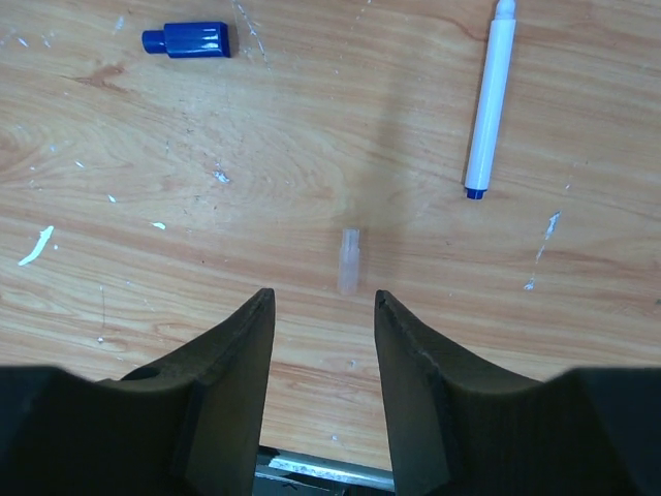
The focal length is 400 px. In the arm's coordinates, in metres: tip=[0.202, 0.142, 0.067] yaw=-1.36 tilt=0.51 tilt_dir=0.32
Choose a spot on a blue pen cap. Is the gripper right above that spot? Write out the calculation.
Blue pen cap: pixel (187, 40)
Going straight down, the gripper lands at: (321, 245)
Gap right in the image ≈ -0.052 m
Gap up in the image ≈ 0.091 m
Image right, in the arm's axes = (cos(yaw), sin(yaw)) = (cos(-1.36), sin(-1.36)) = (0.209, -0.978)
Image up, in the arm's axes = (-sin(yaw), cos(yaw)) = (0.978, 0.209)
Move = gap right × image right + gap up × image up = -0.052 × (0.209, -0.978) + 0.091 × (0.978, 0.209) = (0.078, 0.070) m
Goal = tip + move = (0.202, 0.142) + (0.078, 0.070) = (0.280, 0.212) m
Length of the move = √(0.078² + 0.070²) = 0.105 m
Lined up (within 0.02 m)? 0.105 ≥ 0.02, so no
